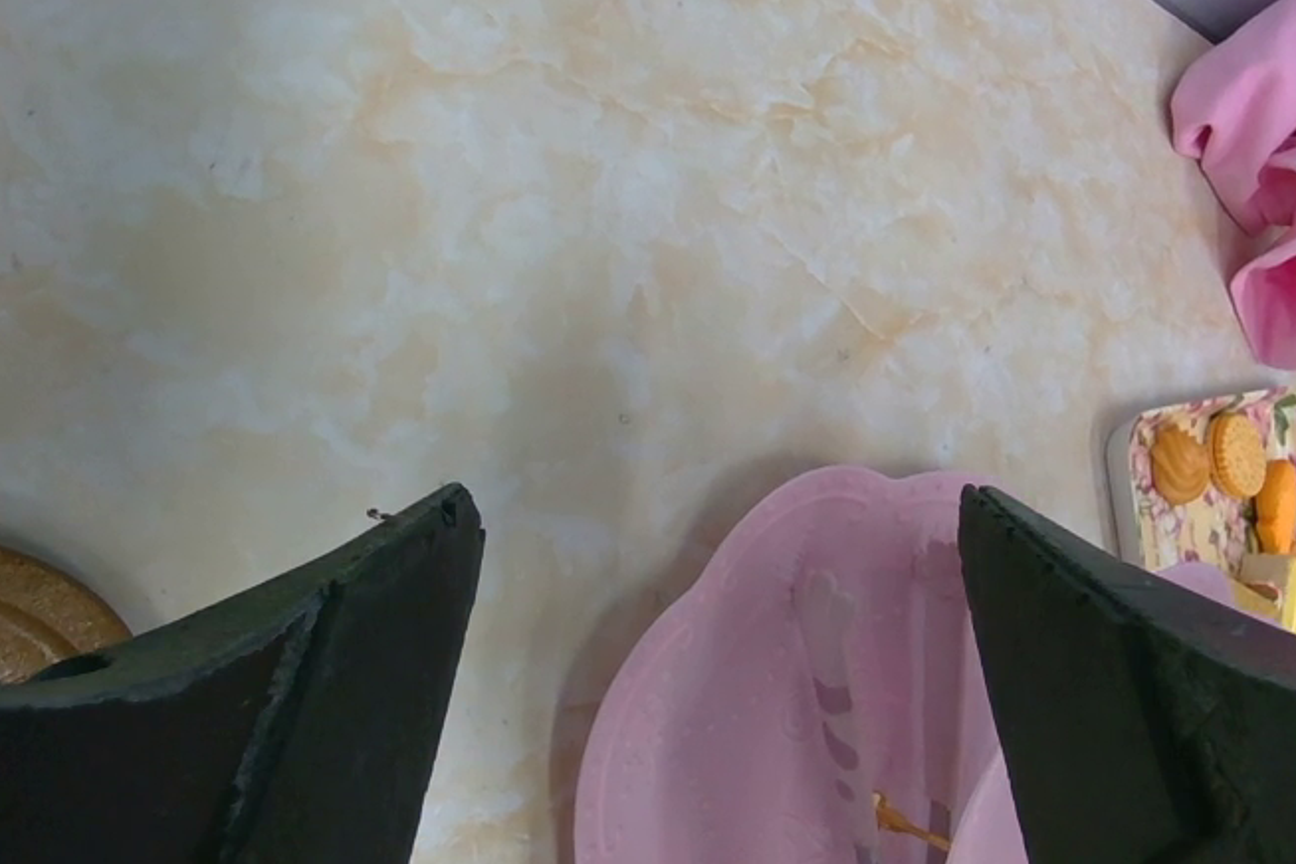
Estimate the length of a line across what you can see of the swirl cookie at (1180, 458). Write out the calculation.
Real size ≈ 4.0 cm
Endpoints: (1180, 427), (1180, 504)
Apparent size = 504 - 427 = 77 px
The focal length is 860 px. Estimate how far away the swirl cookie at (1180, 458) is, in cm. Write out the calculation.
Depth = focal length × real size / apparent size = 860 × 4.0 / 77 = 44.7 cm
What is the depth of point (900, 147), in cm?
37.3
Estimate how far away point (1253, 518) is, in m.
0.489
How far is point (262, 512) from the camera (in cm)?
22.5
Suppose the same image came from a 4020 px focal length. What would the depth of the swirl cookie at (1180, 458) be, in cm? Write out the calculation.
Depth = focal length × real size / apparent size = 4020 × 4.0 / 77 = 208.8 cm
